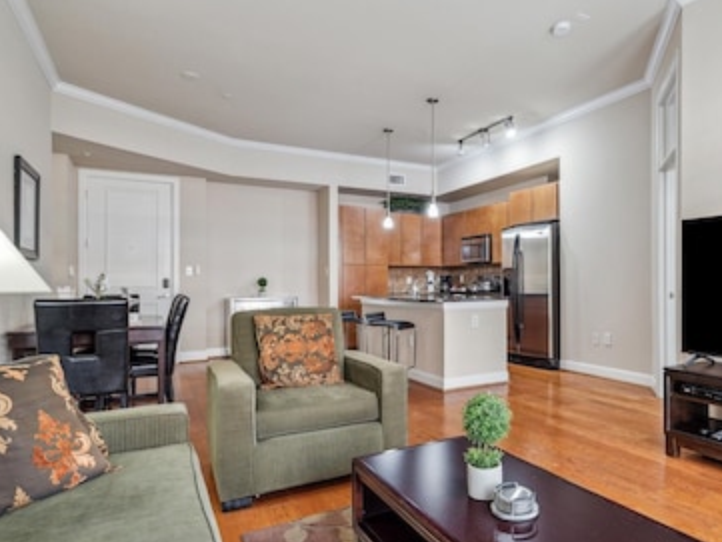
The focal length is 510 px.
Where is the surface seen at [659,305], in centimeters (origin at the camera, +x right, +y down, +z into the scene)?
(266, 30, 414)

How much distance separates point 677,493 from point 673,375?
719mm

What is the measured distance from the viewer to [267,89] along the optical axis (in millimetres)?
5321

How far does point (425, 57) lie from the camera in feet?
14.5

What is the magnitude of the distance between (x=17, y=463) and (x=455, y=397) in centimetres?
364

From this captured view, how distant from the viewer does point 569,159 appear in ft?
18.2

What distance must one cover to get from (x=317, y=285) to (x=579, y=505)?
6.96 m

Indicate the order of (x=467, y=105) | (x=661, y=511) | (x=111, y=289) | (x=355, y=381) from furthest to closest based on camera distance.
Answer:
(x=111, y=289) > (x=467, y=105) > (x=355, y=381) > (x=661, y=511)

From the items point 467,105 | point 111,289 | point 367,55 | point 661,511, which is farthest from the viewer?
point 111,289

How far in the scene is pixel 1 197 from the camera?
377cm

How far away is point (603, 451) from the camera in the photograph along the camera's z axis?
2.88 metres

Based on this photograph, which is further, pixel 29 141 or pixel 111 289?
pixel 111 289

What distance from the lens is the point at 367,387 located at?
2.86 metres

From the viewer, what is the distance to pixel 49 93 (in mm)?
5238

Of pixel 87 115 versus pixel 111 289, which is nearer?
pixel 87 115

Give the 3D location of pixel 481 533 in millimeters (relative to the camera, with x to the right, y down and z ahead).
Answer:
(308, 668, 1222)

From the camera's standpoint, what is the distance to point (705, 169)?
2.99 meters

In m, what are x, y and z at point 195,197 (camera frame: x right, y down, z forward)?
(-2.06, -0.93, 7.44)

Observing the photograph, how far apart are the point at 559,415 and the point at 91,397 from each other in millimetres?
3273

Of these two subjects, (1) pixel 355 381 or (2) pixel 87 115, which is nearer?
(1) pixel 355 381

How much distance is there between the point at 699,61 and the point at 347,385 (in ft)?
10.00

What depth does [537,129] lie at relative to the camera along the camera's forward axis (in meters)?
6.04

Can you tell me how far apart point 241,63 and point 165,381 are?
268 centimetres
